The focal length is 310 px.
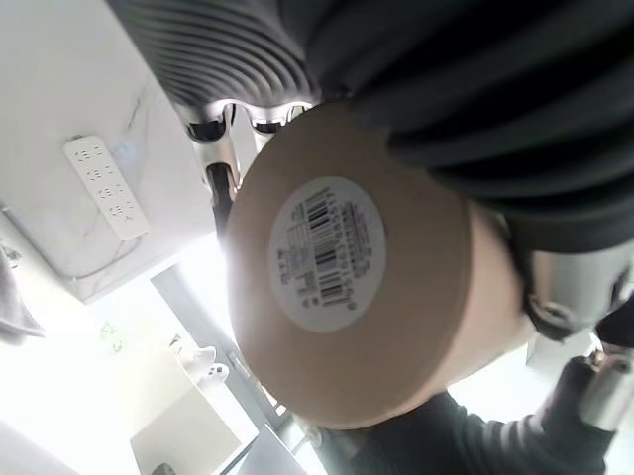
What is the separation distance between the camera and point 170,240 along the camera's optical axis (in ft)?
2.60

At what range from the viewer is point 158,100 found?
708 mm

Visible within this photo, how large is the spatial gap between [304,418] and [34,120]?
31.13 inches

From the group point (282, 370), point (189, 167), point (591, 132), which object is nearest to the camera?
point (591, 132)

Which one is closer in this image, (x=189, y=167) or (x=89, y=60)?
(x=89, y=60)

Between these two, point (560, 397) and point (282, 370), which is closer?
point (282, 370)

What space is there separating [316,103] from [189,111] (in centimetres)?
4.6

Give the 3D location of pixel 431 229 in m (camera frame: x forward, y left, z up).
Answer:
(0.065, -0.023, 0.006)

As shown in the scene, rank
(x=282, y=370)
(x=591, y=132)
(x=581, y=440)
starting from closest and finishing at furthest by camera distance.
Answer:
(x=591, y=132)
(x=282, y=370)
(x=581, y=440)

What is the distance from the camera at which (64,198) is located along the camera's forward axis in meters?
0.64

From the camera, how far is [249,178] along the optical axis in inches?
4.07

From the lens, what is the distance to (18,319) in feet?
0.93

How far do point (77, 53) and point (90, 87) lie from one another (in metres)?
0.06

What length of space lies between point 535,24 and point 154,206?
0.84m

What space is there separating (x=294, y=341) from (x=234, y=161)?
0.09 meters

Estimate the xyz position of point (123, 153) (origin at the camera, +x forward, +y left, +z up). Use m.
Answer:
(0.686, 0.438, 0.228)

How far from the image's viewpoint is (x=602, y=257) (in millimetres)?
59

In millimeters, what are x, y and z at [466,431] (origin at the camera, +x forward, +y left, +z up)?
(137, -65, -79)

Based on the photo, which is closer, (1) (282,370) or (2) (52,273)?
(1) (282,370)

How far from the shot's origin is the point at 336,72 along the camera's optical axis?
0.197 feet

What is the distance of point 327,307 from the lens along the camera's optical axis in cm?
8.0

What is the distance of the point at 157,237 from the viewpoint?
0.77 metres

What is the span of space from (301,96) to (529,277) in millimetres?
81
